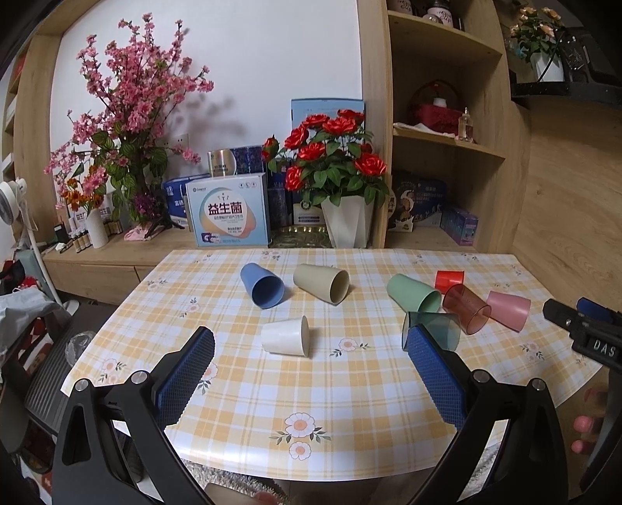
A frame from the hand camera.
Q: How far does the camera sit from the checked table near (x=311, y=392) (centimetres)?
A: 30.1 centimetres or so.
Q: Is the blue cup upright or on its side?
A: On its side
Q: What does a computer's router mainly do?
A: Forwards data between networks
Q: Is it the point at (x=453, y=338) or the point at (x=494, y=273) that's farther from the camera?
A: The point at (x=494, y=273).
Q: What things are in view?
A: There are several colored cups on a checked tablecloth, with flowers in vases, boxes, wooden shelves and black gripper parts around them.
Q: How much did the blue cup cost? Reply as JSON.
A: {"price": null, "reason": "can't tell from the photo"}
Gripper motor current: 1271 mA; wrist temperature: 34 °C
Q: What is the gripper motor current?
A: The gripper motor current is 1271 mA.
